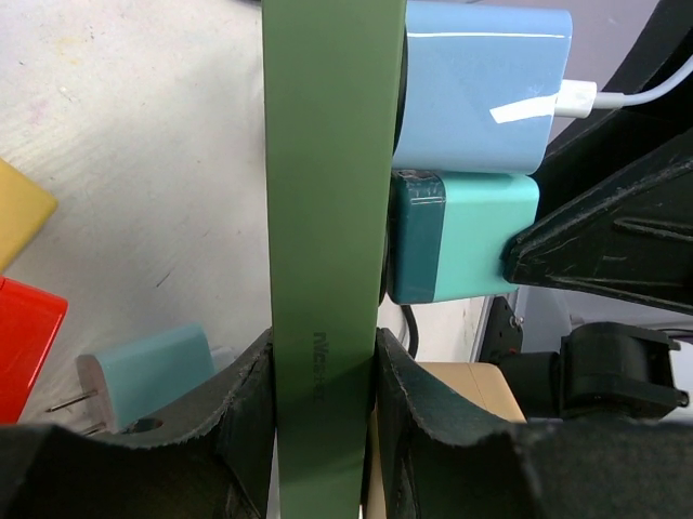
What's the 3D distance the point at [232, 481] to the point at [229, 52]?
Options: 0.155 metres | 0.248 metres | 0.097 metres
0.248 metres

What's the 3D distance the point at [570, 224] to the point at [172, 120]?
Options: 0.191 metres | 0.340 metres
0.191 metres

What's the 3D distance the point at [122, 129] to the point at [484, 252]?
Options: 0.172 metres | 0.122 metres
0.172 metres

